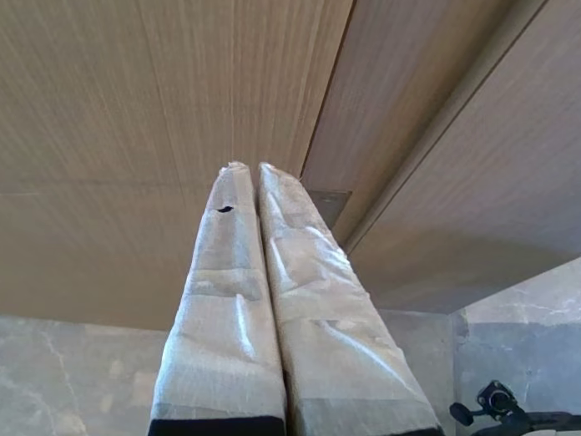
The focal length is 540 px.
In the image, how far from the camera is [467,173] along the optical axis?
34.2 cm

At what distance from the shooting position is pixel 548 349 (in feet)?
2.377

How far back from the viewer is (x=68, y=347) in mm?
663

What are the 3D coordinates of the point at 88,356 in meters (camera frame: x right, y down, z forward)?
(-0.256, 0.176, 0.663)

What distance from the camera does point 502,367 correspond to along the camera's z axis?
710 millimetres

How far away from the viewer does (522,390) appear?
2.313 feet

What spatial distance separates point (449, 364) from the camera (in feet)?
2.303

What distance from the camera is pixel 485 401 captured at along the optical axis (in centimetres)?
58.5

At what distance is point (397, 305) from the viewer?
0.674 m

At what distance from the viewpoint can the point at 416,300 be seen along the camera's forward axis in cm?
65.3
